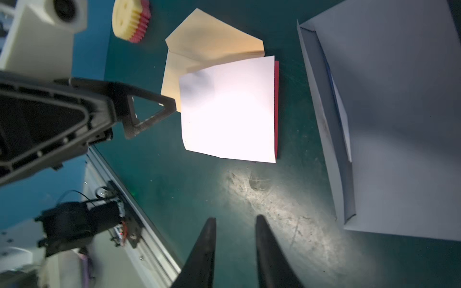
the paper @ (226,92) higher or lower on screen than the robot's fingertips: higher
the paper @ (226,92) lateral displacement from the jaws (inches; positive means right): -0.3
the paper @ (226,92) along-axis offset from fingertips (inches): 7.5
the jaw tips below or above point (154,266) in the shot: above
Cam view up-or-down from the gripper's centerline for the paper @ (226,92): up
